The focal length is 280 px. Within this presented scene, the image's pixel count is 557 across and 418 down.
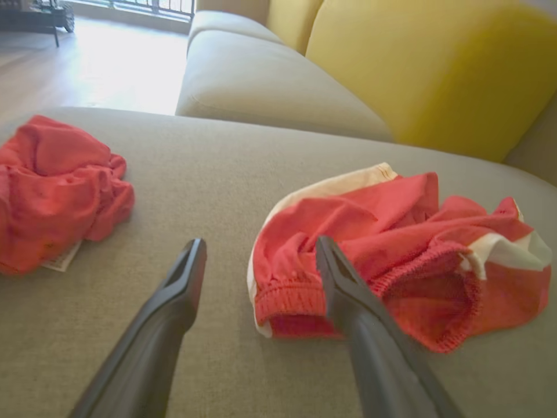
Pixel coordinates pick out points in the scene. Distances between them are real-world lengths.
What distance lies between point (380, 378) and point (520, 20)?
35.20 inches

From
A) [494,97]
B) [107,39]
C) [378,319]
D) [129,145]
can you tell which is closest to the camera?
[378,319]

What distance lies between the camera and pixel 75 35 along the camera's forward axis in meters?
2.227

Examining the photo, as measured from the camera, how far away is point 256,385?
6.76 inches

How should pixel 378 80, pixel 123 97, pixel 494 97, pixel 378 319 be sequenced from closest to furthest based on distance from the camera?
pixel 378 319 → pixel 494 97 → pixel 378 80 → pixel 123 97

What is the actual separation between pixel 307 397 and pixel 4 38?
2820mm

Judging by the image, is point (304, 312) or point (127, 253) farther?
point (127, 253)

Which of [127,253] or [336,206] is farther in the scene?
[336,206]

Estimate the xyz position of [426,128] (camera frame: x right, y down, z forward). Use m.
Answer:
(0.384, -0.211, 0.769)

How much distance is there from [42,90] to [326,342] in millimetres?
1725

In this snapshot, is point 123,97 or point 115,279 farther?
point 123,97

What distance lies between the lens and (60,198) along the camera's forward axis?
0.578ft

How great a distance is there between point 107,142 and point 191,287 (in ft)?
1.053

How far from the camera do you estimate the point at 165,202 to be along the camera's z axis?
0.262 metres

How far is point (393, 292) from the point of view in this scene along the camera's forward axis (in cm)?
21.9

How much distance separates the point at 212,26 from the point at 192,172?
1695mm

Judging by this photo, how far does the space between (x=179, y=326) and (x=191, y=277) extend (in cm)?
1.5

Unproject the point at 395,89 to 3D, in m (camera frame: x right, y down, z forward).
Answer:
(0.344, -0.350, 0.864)

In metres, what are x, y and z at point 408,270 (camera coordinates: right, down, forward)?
(0.091, 0.044, 0.203)

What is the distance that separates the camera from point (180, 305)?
0.075 m

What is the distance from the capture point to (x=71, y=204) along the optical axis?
17.8cm

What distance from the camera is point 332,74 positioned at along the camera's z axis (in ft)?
4.164

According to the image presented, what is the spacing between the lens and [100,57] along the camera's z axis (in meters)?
1.903
